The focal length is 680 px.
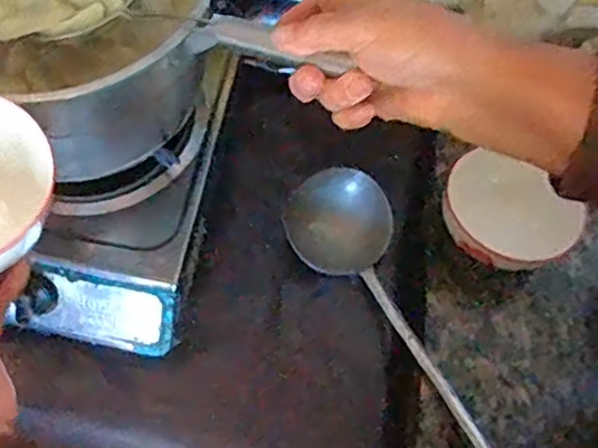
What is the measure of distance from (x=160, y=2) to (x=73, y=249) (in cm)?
25.6

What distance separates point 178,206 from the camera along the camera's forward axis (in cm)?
68.6

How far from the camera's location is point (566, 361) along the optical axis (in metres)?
0.72

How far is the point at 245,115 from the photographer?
30.62 inches

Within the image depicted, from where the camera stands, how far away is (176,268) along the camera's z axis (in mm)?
664

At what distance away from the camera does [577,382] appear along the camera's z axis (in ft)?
2.33

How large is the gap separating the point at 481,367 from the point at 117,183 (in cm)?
40.4

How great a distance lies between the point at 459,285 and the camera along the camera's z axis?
74.3 cm

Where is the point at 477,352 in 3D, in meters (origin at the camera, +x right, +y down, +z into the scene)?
(0.172, 0.125, 0.718)

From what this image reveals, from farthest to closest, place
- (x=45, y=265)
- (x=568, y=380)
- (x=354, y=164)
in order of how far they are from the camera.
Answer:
1. (x=354, y=164)
2. (x=568, y=380)
3. (x=45, y=265)

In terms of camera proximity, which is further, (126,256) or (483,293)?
(483,293)

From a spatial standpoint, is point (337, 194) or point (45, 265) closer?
point (45, 265)

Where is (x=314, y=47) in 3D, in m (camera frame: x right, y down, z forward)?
(0.008, -0.099, 0.383)

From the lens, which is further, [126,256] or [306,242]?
[306,242]

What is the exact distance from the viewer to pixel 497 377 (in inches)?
27.94

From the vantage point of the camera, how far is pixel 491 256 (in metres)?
0.70

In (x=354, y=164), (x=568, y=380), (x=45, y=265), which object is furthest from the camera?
(x=354, y=164)

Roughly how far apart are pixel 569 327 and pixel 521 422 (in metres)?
0.11

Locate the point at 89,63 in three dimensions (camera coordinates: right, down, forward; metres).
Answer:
(-0.187, -0.144, 0.586)

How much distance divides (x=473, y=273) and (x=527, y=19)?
1.021 ft

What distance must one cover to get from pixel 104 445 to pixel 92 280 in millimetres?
184

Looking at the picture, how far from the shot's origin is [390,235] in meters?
0.77

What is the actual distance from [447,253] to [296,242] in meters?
0.16
